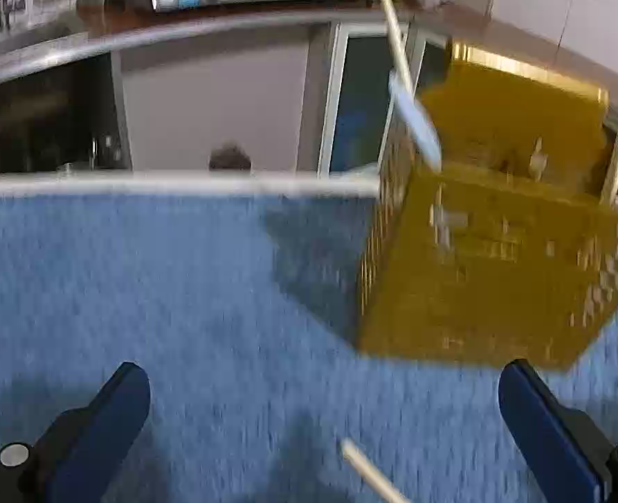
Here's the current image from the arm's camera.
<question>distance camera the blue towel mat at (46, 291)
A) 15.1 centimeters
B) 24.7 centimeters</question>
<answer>B</answer>
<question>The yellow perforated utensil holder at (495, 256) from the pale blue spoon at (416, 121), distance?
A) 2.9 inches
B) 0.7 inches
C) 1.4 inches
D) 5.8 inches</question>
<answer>A</answer>
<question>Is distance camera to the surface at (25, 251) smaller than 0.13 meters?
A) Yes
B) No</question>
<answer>B</answer>
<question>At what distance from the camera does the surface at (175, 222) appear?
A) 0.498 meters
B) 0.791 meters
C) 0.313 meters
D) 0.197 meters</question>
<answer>C</answer>
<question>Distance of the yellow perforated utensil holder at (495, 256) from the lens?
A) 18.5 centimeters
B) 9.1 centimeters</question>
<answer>A</answer>
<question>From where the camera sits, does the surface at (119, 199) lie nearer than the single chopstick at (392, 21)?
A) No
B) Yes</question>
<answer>A</answer>
